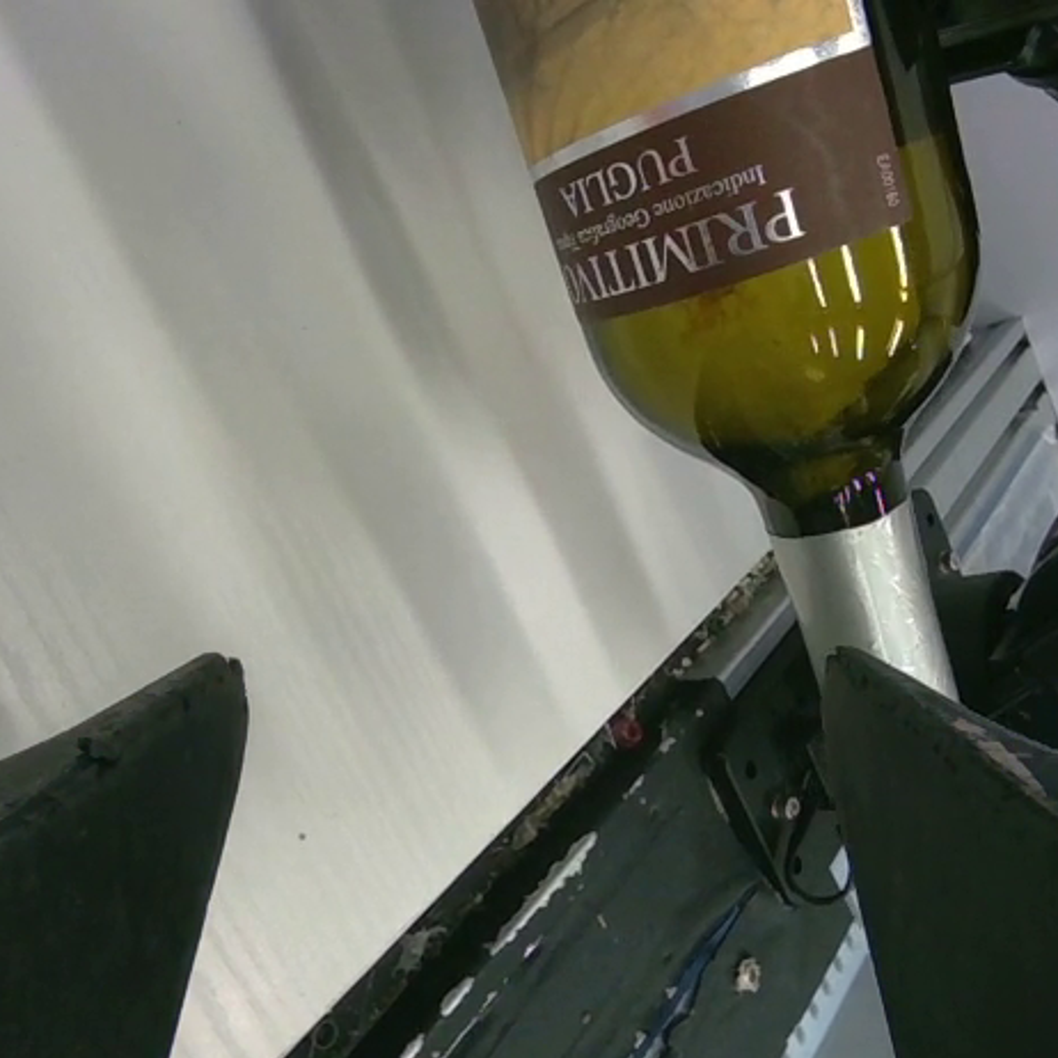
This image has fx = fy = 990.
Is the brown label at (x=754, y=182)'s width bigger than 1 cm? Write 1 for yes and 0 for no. 1
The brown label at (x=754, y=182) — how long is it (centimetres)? approximately 5.8 cm
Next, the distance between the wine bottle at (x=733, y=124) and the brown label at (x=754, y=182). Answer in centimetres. approximately 0.9 cm
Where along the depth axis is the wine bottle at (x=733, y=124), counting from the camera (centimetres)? approximately 15.0 cm
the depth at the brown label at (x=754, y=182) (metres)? approximately 0.152 m
